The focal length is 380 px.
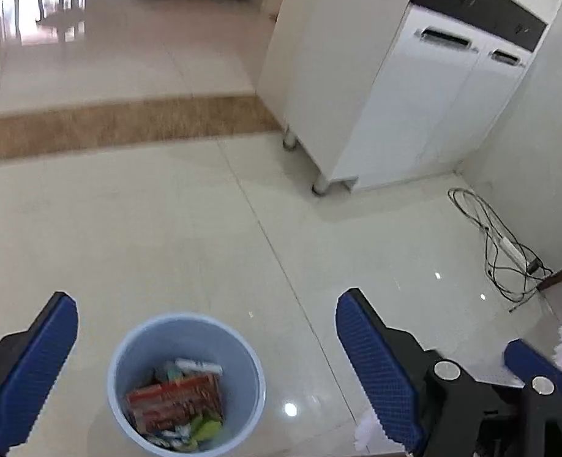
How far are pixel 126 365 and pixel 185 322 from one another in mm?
124

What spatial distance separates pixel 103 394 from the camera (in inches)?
26.41

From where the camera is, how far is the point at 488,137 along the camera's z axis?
148.8 centimetres

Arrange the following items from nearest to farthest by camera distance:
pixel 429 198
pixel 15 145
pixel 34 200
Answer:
pixel 34 200 < pixel 15 145 < pixel 429 198

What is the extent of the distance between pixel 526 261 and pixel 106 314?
63.50 inches

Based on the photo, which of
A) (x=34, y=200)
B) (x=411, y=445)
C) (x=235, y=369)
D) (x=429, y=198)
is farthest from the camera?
(x=429, y=198)

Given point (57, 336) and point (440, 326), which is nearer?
point (57, 336)

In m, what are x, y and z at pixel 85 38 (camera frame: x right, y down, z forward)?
(-0.913, -0.913, 1.472)

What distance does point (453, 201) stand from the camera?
1.513 metres

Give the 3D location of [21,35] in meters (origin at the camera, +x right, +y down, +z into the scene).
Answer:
(-1.247, -0.950, 1.360)

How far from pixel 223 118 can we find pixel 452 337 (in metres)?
1.104

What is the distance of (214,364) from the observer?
2.279 ft

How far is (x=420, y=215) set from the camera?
54.07 inches

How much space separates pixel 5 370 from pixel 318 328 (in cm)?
92.4

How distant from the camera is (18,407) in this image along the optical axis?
0.064 meters

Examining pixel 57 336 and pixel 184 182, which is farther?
pixel 184 182

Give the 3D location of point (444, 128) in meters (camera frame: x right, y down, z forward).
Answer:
(0.614, -0.347, 1.270)

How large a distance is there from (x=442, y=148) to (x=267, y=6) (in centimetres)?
156.8

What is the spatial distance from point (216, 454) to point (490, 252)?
1341 mm

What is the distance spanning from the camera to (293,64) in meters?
1.254

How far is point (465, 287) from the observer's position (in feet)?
4.025

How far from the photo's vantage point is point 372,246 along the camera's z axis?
1.190 metres

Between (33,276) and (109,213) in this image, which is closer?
(33,276)
